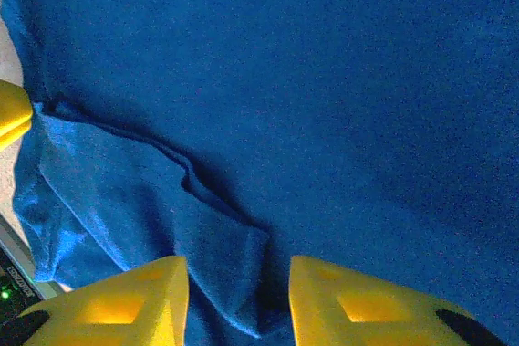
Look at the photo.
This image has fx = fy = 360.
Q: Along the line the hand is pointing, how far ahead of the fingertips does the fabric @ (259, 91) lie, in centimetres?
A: 5.4 centimetres.
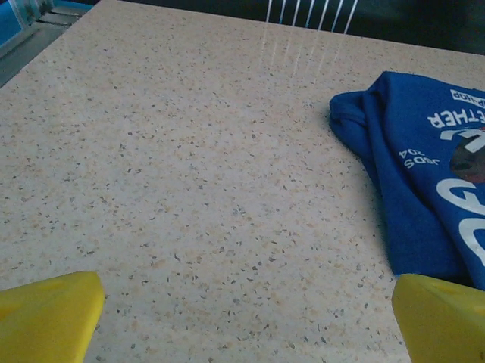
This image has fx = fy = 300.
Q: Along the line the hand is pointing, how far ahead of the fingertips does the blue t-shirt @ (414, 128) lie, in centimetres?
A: 15.5 centimetres.
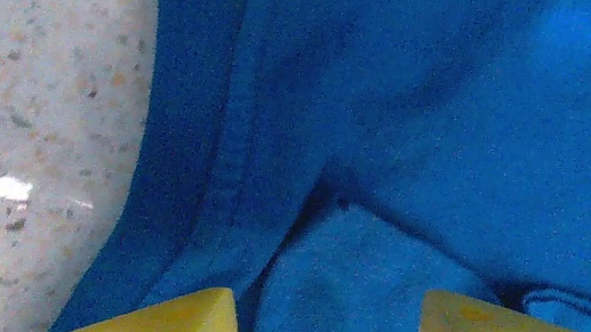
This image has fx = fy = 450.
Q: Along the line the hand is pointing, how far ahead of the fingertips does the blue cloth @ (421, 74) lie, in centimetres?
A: 4.0 centimetres.
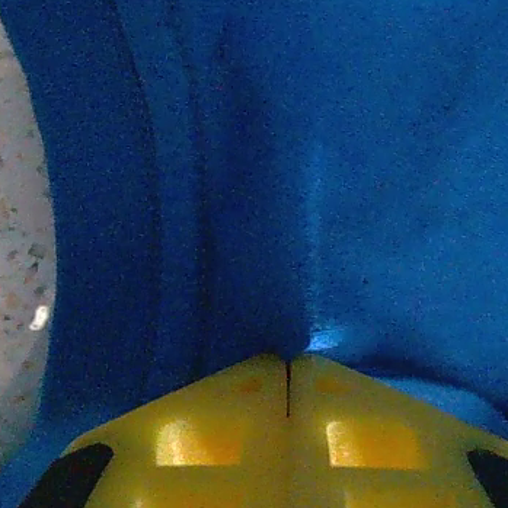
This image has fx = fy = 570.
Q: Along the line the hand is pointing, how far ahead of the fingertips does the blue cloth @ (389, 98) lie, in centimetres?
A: 3.1 centimetres.
